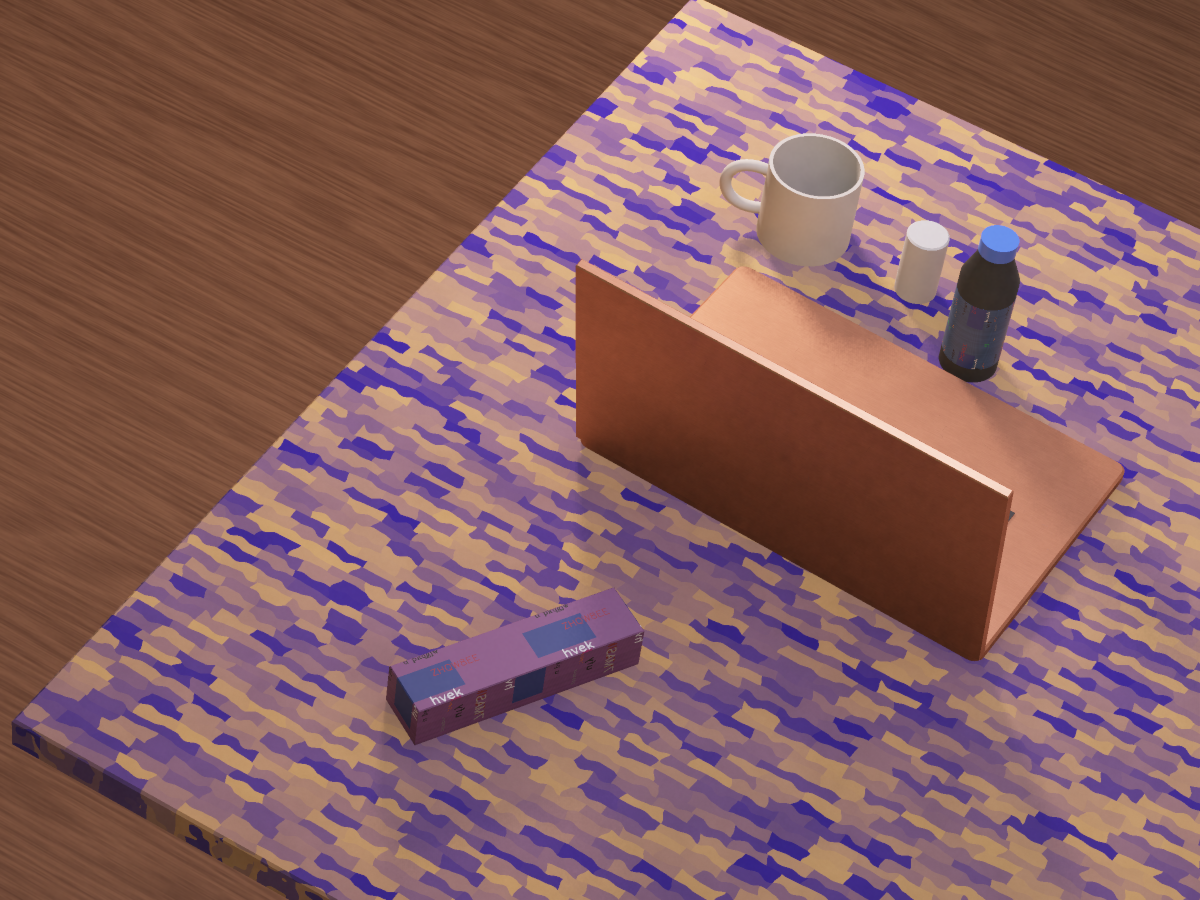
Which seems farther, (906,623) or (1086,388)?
(1086,388)

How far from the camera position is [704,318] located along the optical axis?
2846 mm

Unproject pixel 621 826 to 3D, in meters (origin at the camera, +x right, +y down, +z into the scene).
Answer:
(0.015, 0.265, 2.510)

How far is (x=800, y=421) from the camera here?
8.334ft

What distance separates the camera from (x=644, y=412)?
266.0cm

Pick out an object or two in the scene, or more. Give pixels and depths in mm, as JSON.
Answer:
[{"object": "cylinder", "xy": [921, 262], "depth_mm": 2866}, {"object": "box", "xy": [514, 665], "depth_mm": 2548}]

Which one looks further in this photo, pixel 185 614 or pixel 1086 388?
pixel 1086 388

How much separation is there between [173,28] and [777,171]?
1.535 meters

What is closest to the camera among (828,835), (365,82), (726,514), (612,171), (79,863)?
(828,835)

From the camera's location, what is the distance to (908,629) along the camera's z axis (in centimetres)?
266.3

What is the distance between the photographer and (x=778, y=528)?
2.670 metres

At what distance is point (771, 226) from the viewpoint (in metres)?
2.905

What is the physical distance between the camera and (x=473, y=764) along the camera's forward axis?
253.3cm

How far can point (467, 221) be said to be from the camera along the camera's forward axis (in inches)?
161.90

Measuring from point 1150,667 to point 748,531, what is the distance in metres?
0.317

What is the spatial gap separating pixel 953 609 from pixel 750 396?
22.2 centimetres

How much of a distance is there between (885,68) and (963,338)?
1.607m

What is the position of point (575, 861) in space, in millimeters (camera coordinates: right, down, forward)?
(-17, 287, 2486)
